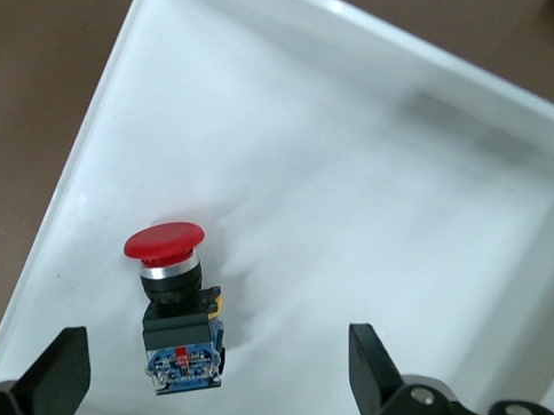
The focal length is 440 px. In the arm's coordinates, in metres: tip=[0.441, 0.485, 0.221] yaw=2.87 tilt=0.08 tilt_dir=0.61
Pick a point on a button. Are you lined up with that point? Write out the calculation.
Button: pixel (172, 298)
Going straight down, the gripper lands at: (232, 258)
Gap right in the picture ≈ -0.027 m
Gap up in the picture ≈ -0.008 m
Picture right, in the arm's axes = (cos(yaw), sin(yaw)) = (cos(2.87), sin(2.87)) = (-0.963, 0.268)
Picture up, in the arm's axes = (-sin(yaw), cos(yaw)) = (-0.268, -0.963)
Move = gap right × picture right + gap up × picture up = -0.027 × (-0.963, 0.268) + (-0.008) × (-0.268, -0.963) = (0.028, 0.000) m
New position = tip + move = (0.441, 0.485) + (0.028, 0.000) = (0.469, 0.485) m
Distance to move = √(0.028² + 0.000²) = 0.028 m
Lined up (within 0.02 m)? 0.028 ≥ 0.02, so no
